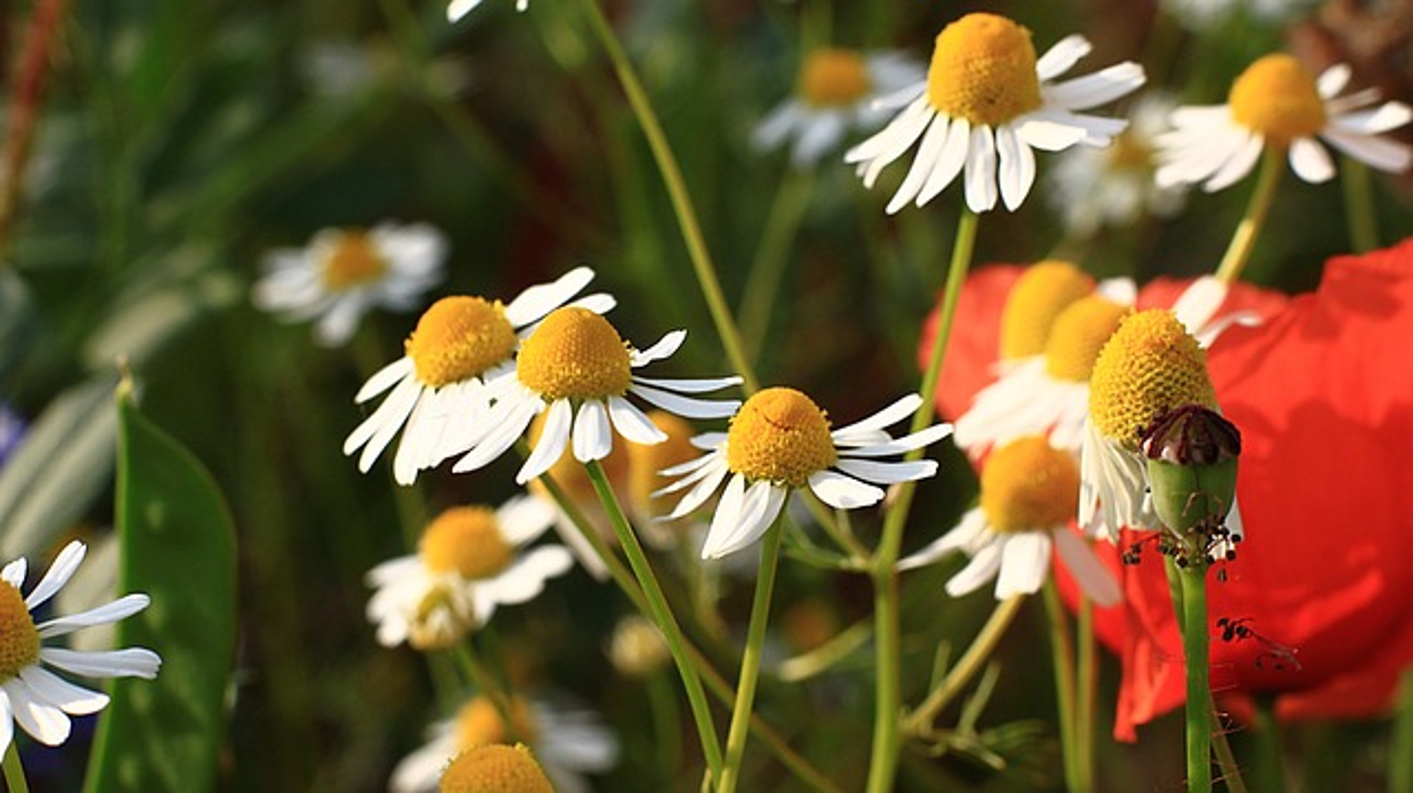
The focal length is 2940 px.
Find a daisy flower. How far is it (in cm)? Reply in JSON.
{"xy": [992, 113], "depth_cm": 22.1}
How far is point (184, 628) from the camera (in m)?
0.227
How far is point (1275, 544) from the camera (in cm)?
21.4
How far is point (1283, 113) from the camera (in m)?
0.241
